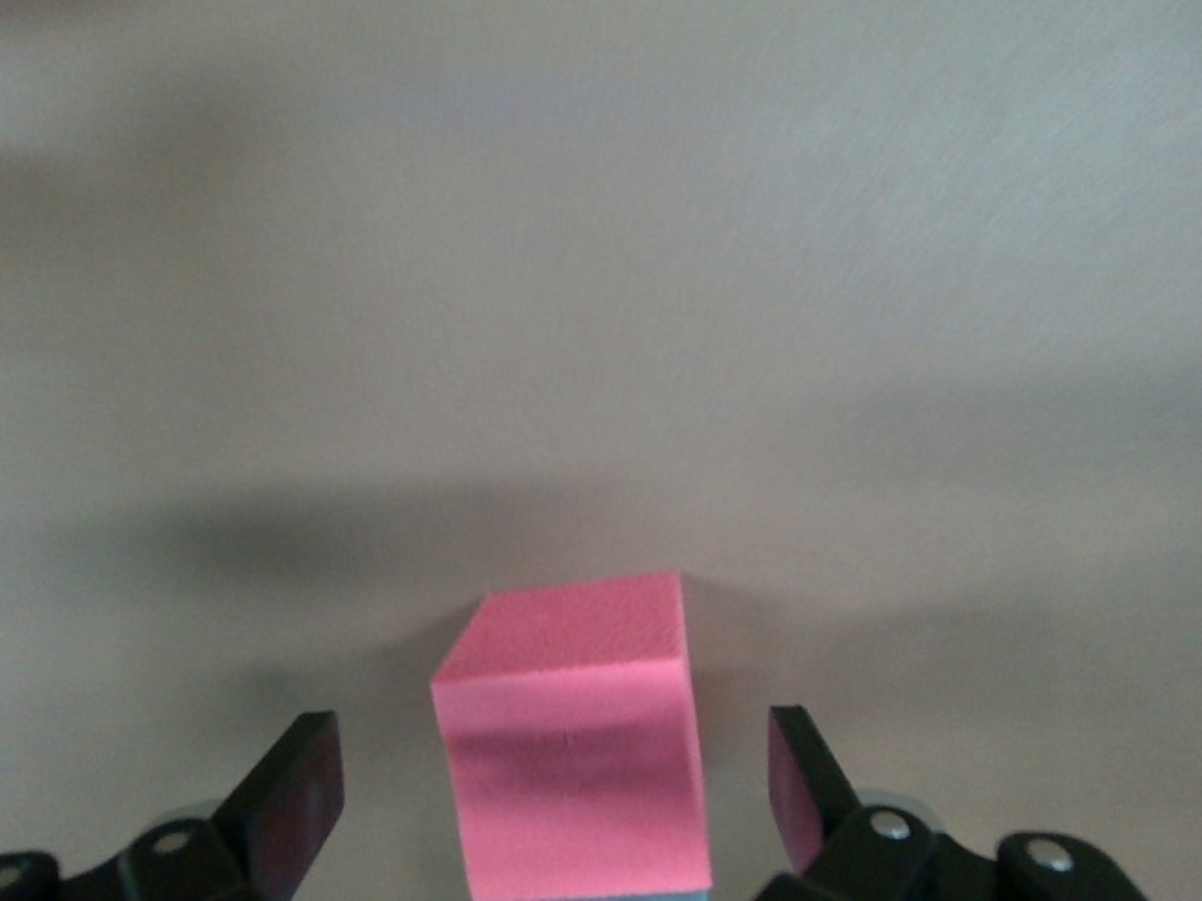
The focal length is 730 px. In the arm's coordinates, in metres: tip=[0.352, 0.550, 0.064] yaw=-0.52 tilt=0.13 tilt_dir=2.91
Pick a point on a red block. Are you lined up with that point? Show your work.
Red block: pixel (573, 733)
Spot straight below the gripper: (557, 717)
Offset right in the image ≈ 0.004 m
Offset up in the image ≈ -0.001 m
Image right, in the arm's axes = (cos(yaw), sin(yaw)) = (cos(-0.52), sin(-0.52)) = (0.868, -0.497)
Image up, in the arm's axes = (-sin(yaw), cos(yaw)) = (0.497, 0.868)
Move = offset right * image right + offset up * image up = 0.004 * (0.868, -0.497) + (-0.001) * (0.497, 0.868) = (0.003, -0.003) m
Target = tip + move = (0.352, 0.550) + (0.003, -0.003) = (0.355, 0.547) m
Distance to move = sqrt(0.003^2 + (-0.003)^2) = 0.004 m
Lined up (within 0.02 m)? 0.004 < 0.02, so yes
